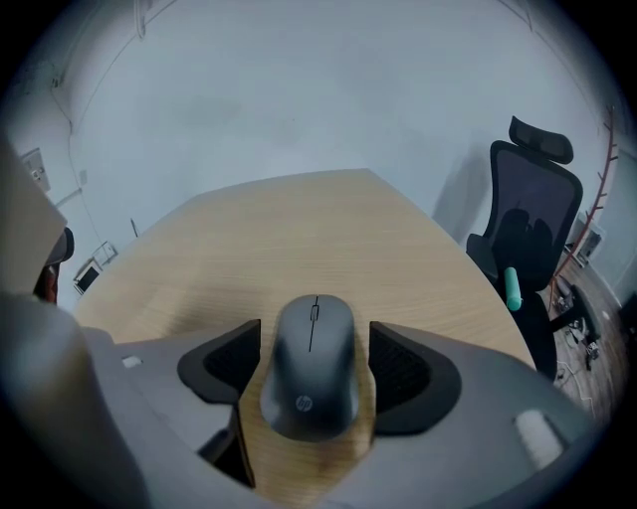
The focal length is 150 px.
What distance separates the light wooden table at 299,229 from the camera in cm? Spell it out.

twenty-six centimetres

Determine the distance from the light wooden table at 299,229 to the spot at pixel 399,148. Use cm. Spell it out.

sixty-seven centimetres

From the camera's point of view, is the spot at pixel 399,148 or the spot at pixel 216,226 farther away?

the spot at pixel 399,148

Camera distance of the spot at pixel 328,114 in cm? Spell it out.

fifty-one centimetres

